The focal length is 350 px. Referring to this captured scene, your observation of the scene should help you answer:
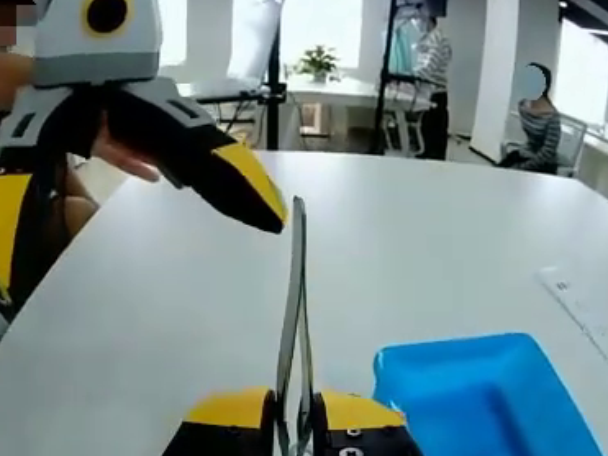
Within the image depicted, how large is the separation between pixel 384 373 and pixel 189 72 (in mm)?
4483

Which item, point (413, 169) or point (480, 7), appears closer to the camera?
point (413, 169)

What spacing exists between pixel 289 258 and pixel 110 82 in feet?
0.830

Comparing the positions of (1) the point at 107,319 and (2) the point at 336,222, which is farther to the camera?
(2) the point at 336,222

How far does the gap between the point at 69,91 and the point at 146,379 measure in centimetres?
19.4

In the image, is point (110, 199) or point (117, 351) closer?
point (117, 351)

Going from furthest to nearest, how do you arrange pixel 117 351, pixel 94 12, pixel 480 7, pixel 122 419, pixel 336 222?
pixel 480 7 > pixel 336 222 > pixel 117 351 > pixel 122 419 > pixel 94 12

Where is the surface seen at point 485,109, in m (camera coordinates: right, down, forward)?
(2.219, -1.455, 3.635)

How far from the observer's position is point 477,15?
11.480 ft

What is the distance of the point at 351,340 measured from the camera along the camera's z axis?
0.265m

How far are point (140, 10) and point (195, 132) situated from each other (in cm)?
7.9

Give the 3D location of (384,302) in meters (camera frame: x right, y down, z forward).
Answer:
(0.074, 0.069, 0.309)

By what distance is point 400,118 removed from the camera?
215.9cm

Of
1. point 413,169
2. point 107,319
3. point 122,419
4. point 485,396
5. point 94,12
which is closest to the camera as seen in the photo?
point 94,12

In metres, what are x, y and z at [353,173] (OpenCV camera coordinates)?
(0.090, -0.101, 0.626)

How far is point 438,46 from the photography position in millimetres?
1917

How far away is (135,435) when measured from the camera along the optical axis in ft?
0.557

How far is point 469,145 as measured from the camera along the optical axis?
402.1 centimetres

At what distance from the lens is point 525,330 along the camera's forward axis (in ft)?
0.899

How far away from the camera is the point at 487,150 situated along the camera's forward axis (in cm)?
368.1

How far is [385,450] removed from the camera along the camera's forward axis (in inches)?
2.79

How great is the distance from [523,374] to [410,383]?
0.087 meters

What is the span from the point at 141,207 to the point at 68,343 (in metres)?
0.263
